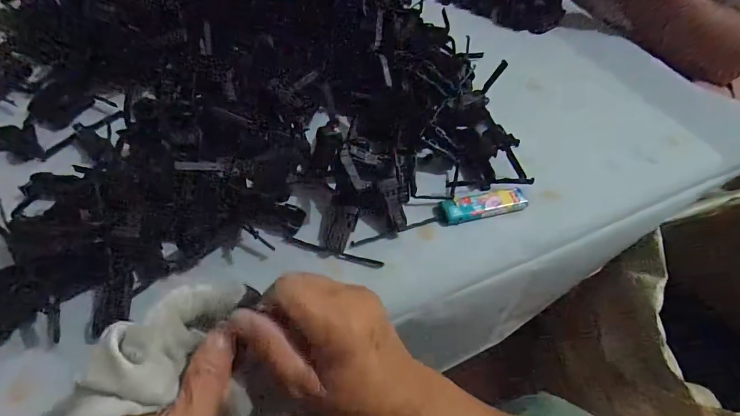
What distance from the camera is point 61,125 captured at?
39.6cm

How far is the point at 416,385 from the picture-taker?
23.2 cm

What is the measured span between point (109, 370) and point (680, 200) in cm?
50.2

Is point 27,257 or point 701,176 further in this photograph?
point 701,176

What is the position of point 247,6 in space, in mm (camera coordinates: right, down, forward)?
(-124, -204, 406)

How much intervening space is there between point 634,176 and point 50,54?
64.2cm

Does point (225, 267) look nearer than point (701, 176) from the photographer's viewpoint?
Yes

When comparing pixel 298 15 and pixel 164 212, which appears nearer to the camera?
pixel 164 212

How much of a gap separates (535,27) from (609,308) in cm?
38.4

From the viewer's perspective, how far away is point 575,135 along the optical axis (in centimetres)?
48.1

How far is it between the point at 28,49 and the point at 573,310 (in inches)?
26.39

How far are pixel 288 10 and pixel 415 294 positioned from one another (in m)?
0.30

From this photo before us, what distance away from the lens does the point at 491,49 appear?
569mm

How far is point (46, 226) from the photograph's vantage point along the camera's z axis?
303 millimetres

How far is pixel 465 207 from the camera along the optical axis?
353 millimetres

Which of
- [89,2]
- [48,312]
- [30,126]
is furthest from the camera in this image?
[89,2]

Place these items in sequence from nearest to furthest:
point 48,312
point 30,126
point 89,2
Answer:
point 48,312
point 30,126
point 89,2

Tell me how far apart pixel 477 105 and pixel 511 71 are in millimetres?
206

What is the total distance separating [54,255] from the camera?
295 mm

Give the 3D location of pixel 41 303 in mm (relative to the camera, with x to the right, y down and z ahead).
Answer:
(-233, 68, 285)

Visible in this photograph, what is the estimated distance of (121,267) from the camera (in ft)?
0.99

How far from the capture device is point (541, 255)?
361mm

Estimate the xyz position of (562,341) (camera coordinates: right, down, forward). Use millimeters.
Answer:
(215, 149, 448)
